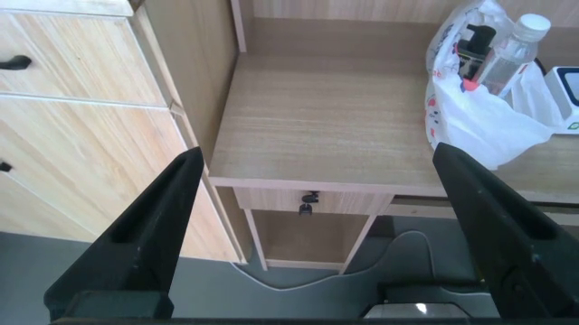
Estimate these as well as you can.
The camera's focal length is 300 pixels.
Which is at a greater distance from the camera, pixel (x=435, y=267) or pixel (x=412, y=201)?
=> Pixel (x=435, y=267) is further.
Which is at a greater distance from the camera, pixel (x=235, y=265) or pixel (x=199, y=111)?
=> Pixel (x=235, y=265) is further.
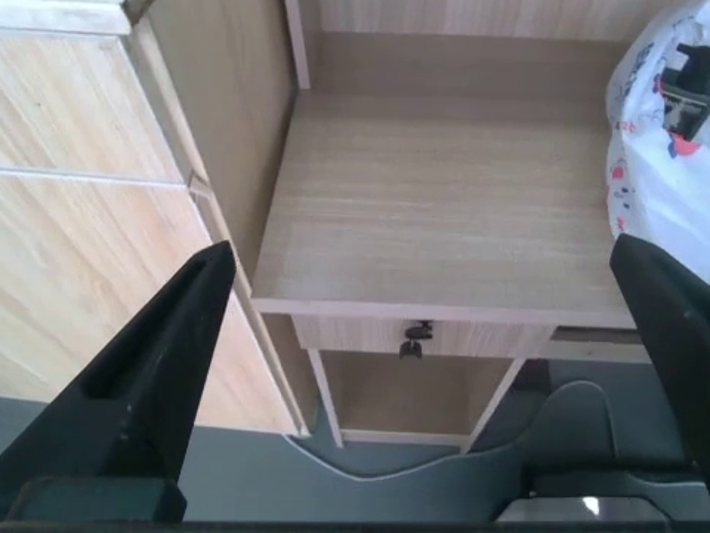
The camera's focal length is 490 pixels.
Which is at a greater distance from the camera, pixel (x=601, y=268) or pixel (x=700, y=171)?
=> Pixel (x=601, y=268) is further.
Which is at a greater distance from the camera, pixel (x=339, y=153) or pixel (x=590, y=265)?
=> Pixel (x=339, y=153) is further.
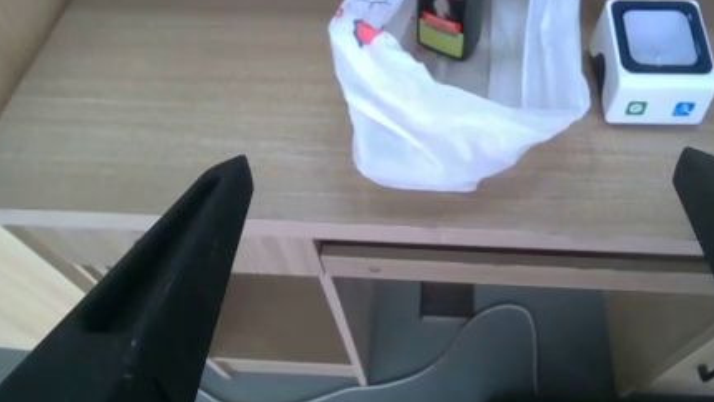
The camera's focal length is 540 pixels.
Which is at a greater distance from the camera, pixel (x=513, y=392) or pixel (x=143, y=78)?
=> Pixel (x=513, y=392) is further.
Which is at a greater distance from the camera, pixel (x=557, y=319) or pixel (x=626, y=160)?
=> Pixel (x=557, y=319) is further.
